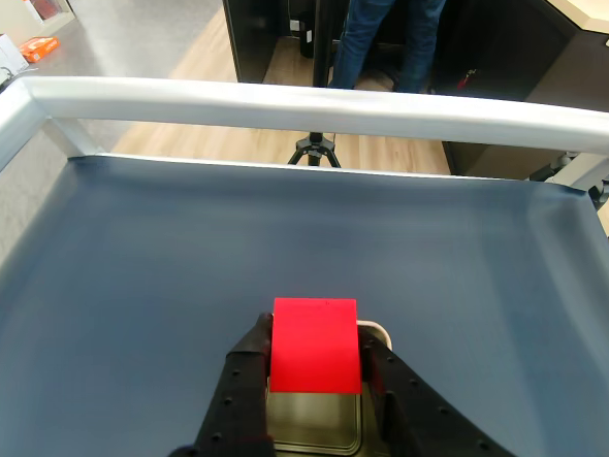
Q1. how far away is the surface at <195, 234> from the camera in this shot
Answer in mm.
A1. 272

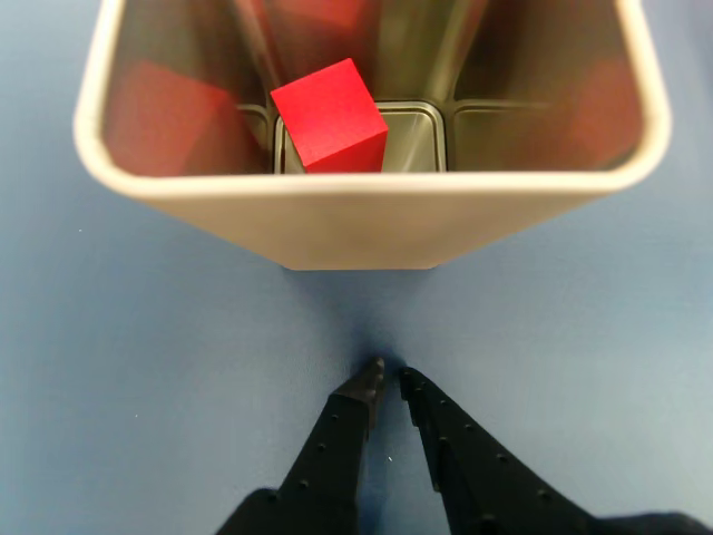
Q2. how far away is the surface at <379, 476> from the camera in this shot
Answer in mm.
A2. 131

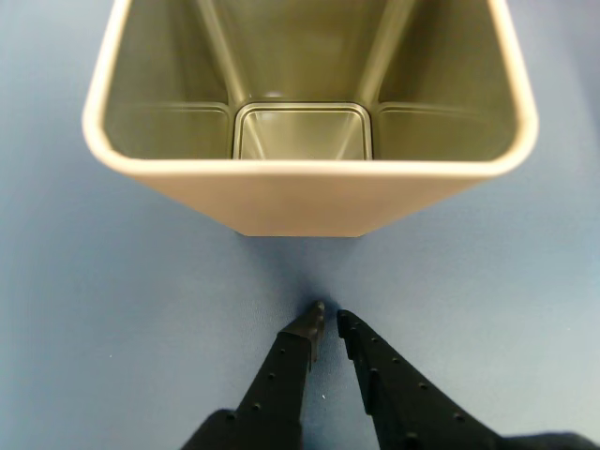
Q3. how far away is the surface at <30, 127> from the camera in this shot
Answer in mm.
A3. 132

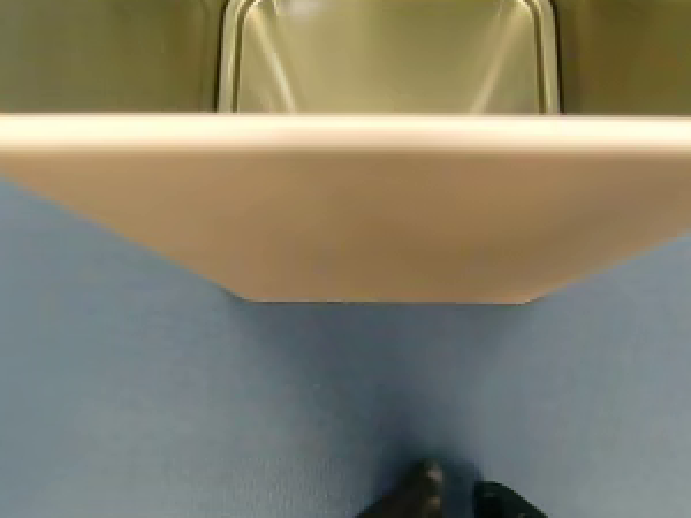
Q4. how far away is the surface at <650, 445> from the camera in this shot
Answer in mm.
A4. 127

